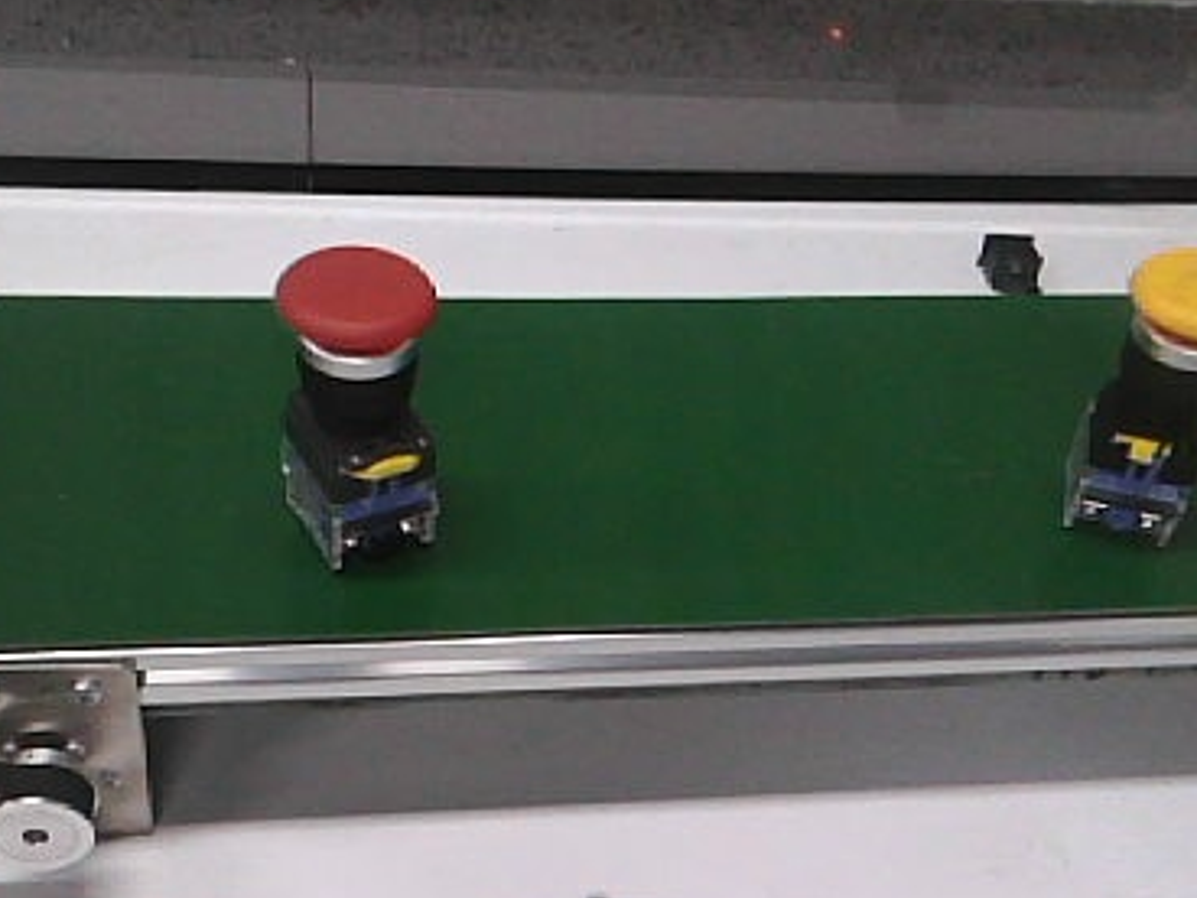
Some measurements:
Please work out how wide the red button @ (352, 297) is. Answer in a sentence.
For the red button @ (352, 297), the width is 3.8 centimetres.

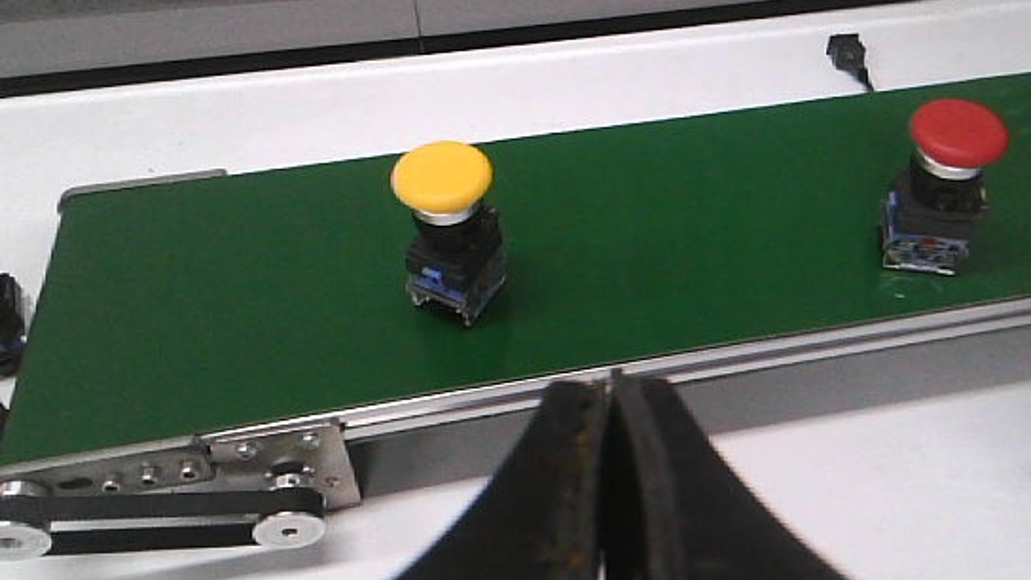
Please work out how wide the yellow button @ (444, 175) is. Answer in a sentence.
For the yellow button @ (444, 175), the width is 3.7 centimetres.

